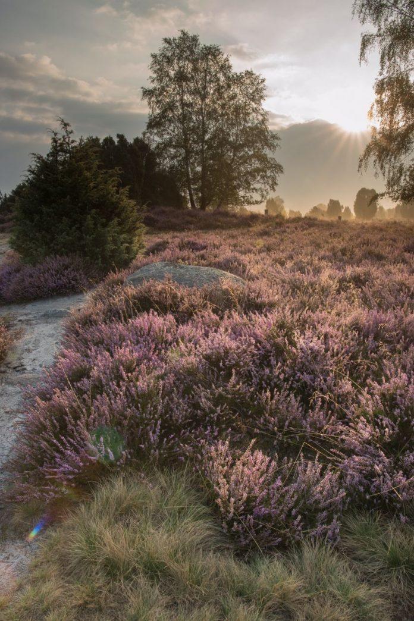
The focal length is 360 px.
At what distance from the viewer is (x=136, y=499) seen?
84.7 inches

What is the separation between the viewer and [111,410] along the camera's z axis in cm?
279

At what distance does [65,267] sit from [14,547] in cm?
704

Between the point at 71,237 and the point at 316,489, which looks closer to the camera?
the point at 316,489

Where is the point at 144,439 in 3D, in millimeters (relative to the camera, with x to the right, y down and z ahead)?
(-459, 943, 2621)

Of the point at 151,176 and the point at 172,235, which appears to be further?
the point at 151,176

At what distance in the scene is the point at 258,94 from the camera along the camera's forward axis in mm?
28359

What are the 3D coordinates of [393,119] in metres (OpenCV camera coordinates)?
(8.16, -8.34, 15.66)

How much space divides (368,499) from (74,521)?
176 cm

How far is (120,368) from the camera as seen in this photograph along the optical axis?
3.10m

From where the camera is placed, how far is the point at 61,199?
28.9 feet

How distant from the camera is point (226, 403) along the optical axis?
9.34ft

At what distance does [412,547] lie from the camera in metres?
1.81

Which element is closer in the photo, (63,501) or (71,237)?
(63,501)

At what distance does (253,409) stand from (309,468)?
0.79 meters

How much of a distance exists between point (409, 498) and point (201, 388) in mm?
1551

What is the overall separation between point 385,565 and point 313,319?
2566 mm

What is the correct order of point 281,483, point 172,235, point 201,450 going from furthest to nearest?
point 172,235, point 201,450, point 281,483

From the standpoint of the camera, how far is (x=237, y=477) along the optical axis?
217cm

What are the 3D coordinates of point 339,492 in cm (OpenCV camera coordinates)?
(80, 110, 218)

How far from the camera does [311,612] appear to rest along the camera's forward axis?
1592 millimetres

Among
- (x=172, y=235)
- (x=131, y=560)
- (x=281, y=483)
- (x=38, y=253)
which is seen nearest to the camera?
(x=131, y=560)

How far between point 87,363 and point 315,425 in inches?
89.0
